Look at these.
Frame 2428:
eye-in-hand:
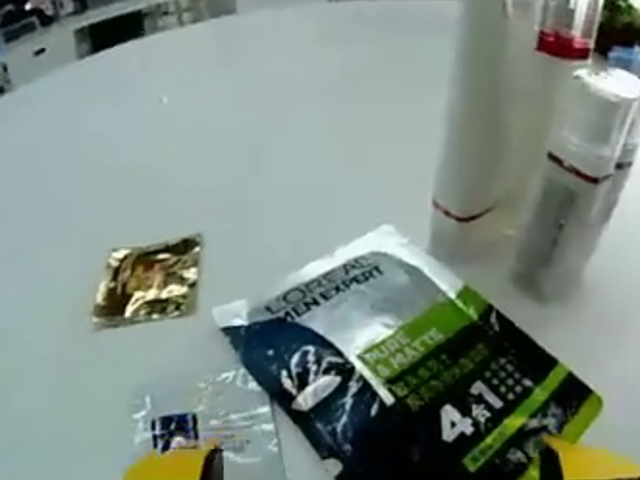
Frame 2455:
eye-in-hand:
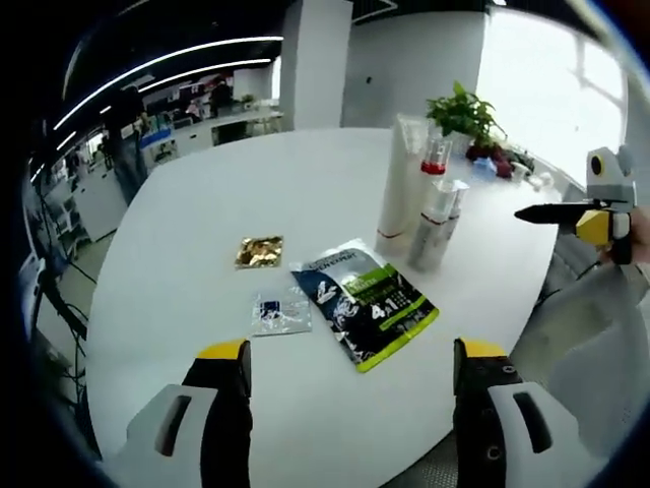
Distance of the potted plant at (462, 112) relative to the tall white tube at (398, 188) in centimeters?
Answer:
89.0
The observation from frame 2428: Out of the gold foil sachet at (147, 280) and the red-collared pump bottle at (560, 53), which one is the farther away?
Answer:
gold foil sachet
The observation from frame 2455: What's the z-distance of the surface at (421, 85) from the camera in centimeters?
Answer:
196.3
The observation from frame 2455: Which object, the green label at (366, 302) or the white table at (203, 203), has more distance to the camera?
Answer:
white table
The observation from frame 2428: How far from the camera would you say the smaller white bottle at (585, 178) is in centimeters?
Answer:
14.5
